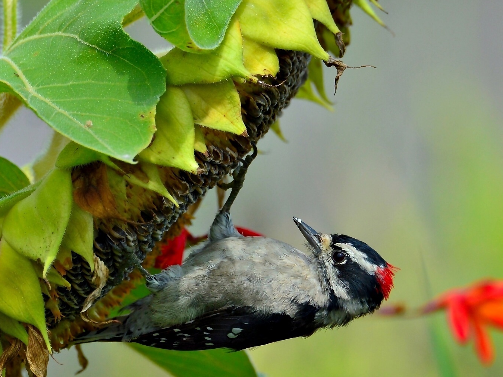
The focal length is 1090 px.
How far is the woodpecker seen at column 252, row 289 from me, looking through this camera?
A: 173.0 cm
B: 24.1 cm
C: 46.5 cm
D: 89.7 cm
C
